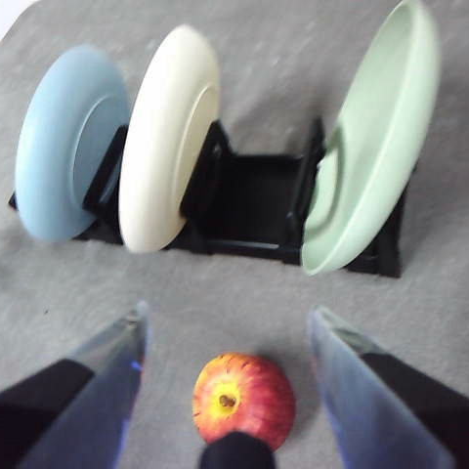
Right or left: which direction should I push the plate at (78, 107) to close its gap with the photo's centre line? Right
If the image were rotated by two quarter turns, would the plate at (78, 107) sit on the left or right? Right
